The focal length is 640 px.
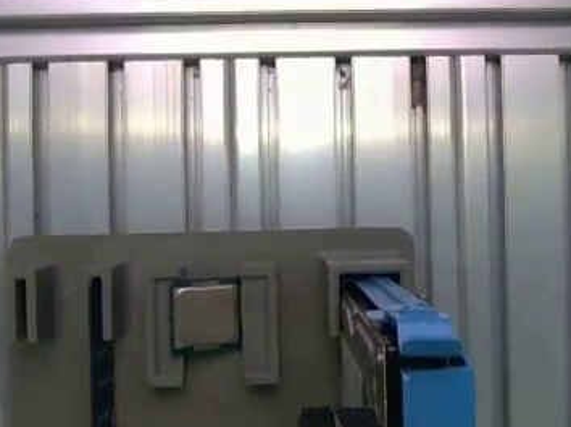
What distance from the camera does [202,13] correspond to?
0.33m

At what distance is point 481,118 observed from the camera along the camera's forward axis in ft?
1.10

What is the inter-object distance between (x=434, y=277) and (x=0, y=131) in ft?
0.79

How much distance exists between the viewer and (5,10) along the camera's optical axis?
331 millimetres

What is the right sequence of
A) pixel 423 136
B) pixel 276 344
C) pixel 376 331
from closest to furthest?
pixel 376 331, pixel 276 344, pixel 423 136

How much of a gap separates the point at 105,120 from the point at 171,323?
0.366ft

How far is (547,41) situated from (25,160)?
0.932ft

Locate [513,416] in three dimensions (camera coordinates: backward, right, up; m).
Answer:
(-0.340, 0.121, -0.107)

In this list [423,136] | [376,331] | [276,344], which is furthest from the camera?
[423,136]

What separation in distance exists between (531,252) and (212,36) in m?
0.20

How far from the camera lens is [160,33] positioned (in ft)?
1.10

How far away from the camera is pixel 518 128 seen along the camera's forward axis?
33.9cm

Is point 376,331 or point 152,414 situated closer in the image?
point 376,331

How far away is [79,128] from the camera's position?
0.34 m

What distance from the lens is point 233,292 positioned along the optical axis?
0.32 metres

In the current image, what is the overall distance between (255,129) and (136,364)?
13.5 centimetres

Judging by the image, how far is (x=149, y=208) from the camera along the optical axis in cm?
33.7

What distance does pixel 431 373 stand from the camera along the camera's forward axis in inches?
7.03

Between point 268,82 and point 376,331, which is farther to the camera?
point 268,82

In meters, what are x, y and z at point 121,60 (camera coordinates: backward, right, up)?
(-0.338, -0.087, 0.081)

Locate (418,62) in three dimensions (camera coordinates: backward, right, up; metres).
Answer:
(-0.340, 0.071, 0.081)

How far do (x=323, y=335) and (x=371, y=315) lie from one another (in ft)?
0.39
